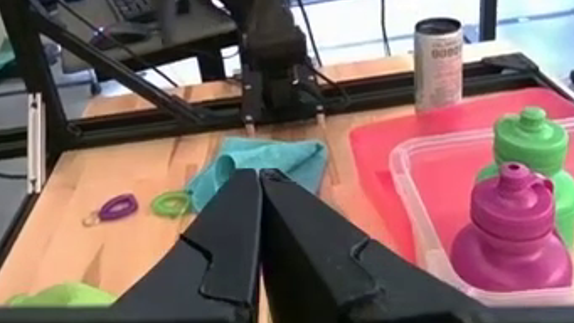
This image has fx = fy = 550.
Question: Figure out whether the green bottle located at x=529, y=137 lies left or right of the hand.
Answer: Hmm, right.

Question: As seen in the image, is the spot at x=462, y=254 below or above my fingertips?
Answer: The spot at x=462, y=254 appears below the fingertips in the image.

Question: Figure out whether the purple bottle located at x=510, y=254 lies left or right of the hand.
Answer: Hmm, right.

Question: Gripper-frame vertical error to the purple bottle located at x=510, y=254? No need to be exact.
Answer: A correction of 157 millimeters down.

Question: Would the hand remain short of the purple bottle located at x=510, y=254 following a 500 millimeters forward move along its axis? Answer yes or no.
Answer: no

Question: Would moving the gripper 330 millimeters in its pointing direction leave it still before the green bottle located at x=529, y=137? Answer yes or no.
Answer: no

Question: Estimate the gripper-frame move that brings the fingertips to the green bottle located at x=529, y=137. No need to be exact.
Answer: The gripper should go 216 millimeters right, 109 millimeters down and 258 millimeters forward.

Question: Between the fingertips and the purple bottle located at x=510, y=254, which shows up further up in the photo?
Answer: In the photo, the fingertips appear further up.

